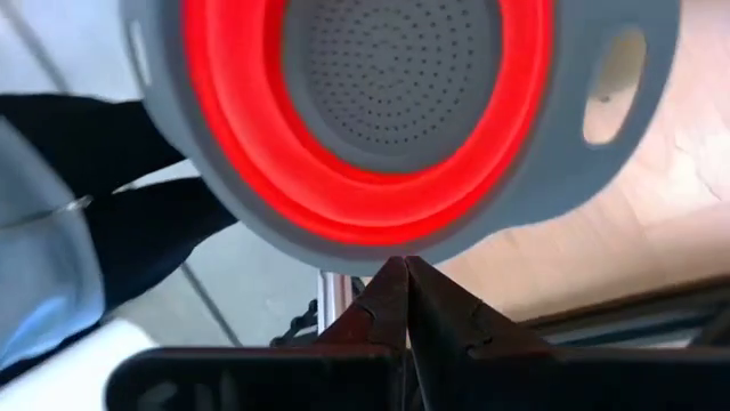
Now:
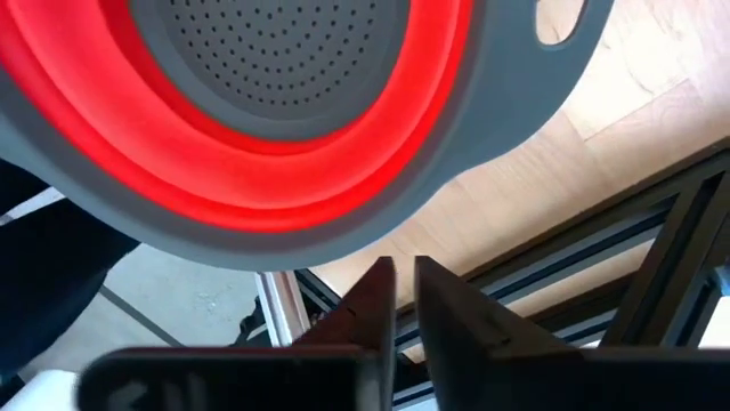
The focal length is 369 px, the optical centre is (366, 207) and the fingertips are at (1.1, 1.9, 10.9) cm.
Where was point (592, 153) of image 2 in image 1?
[650, 241]
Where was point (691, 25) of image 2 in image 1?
out of view
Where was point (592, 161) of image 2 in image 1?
[649, 249]
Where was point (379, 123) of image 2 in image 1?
[451, 172]
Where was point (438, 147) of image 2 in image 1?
[495, 201]
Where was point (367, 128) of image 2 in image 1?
[441, 175]
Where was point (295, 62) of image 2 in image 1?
[394, 110]
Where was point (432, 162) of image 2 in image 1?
[487, 213]
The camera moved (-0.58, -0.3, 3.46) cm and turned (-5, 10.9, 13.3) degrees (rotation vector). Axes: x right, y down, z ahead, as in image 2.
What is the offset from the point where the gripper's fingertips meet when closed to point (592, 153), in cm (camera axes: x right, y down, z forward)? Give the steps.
In image 1: (650, 241)
Lens distortion: small
Without the rotation = (650, 241) rotated by (5, -10.9, -13.3) degrees = (549, 156)
Shift in x = 549 - 592 = -43 px
Pixels from centre = 549 - 366 = 183 px
Depth = (focal length * move right - pixels from centre * move ahead) / shift = (369 * (-0.58) - 183 * 3.46) / (-43) = (-214.02 - 633.18) / (-43) = -847.2 / (-43) = 19.7 cm
Right of the camera = (x - centre x) * depth / focal length = (592 - 366) * 19.7 / 369 = 12.1 cm
Down from the camera = (y - centre y) * depth / focal length = (153 - 207) * 19.7 / 369 = -2.9 cm
From the fingertips = (right, down, depth) - fingertips = (12.1, -2.9, 19.7) - (1.1, 1.9, 10.9) = (11.0, -4.8, 8.8) cm
Between the fingers? no
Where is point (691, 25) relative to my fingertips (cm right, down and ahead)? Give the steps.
In image 1: out of view, so can't triangulate
Depth ~ 16.6 cm
Right of the camera ~ 14.9 cm
Down from the camera ~ -8.3 cm
From the fingertips = (right, down, depth) - fingertips = (14.9, -8.3, 16.6) - (1.1, 1.9, 10.9) = (13.8, -10.2, 5.7) cm
Between the fingers? no
